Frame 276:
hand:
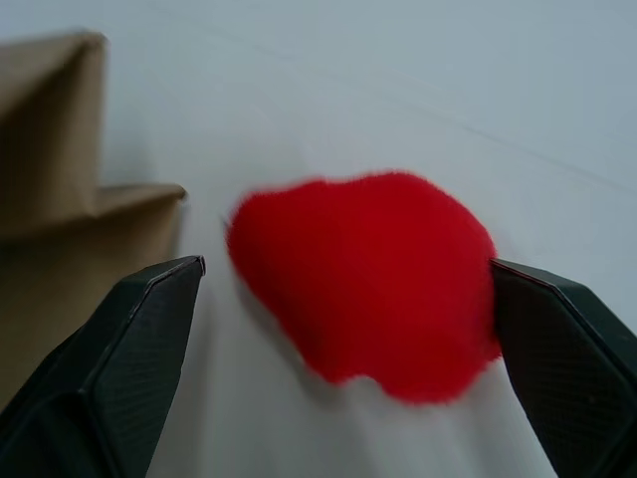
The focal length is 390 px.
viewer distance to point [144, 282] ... 72 mm.
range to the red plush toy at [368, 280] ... 89 mm.
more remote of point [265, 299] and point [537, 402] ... Point [265, 299].
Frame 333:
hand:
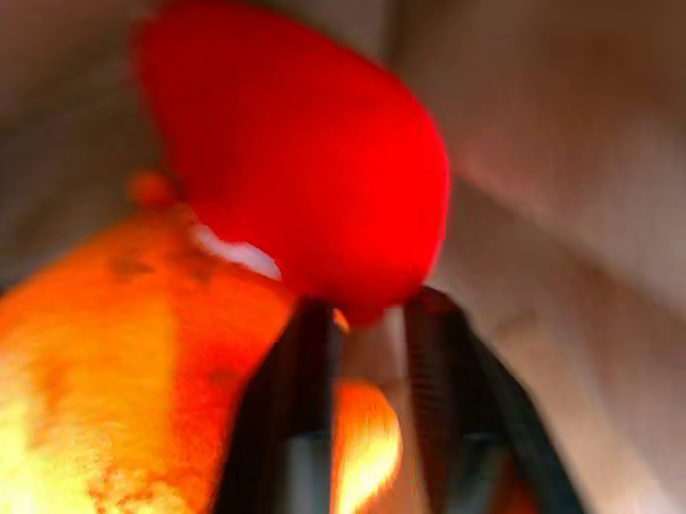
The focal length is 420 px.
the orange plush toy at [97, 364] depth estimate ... 103 mm.
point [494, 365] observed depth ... 74 mm.
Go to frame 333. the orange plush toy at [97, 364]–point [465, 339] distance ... 87 mm.
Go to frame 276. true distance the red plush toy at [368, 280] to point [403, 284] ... 8 mm.
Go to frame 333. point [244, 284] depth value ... 110 mm.
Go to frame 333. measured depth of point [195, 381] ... 105 mm.
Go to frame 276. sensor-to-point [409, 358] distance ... 85 mm.
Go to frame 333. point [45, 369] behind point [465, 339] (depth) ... 25 mm.
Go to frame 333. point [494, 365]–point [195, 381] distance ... 71 mm.
